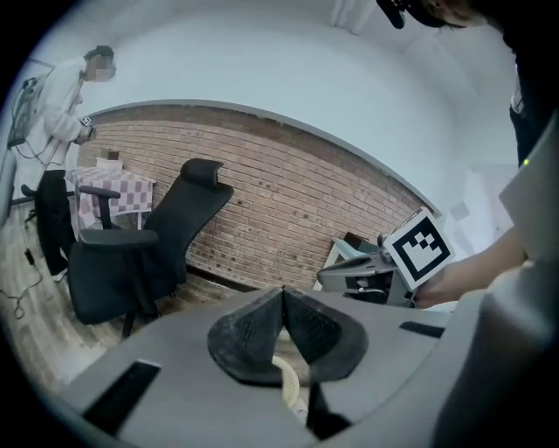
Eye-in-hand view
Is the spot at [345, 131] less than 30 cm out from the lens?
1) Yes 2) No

2

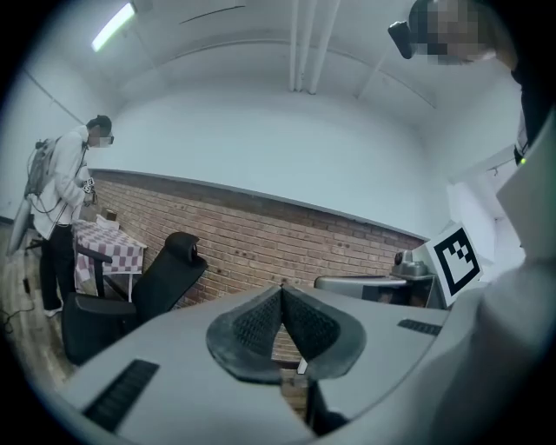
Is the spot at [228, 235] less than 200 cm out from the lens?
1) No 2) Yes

2

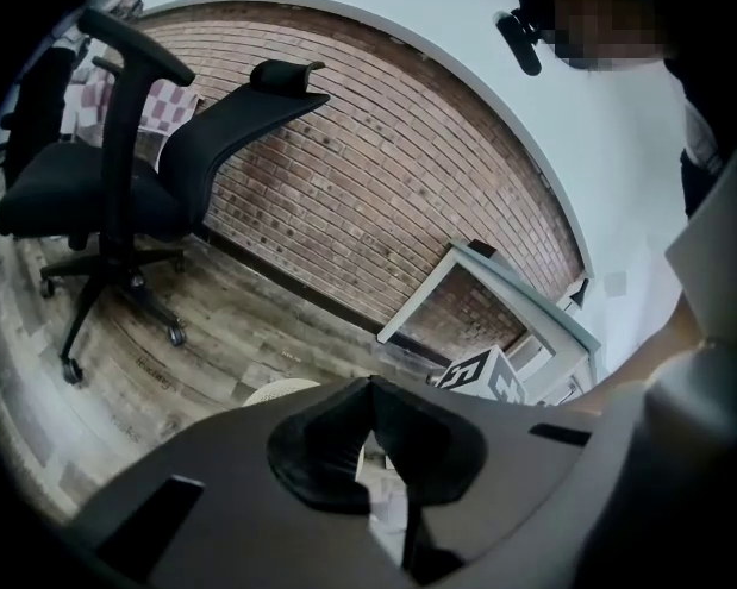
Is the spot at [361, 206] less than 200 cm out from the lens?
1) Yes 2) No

1

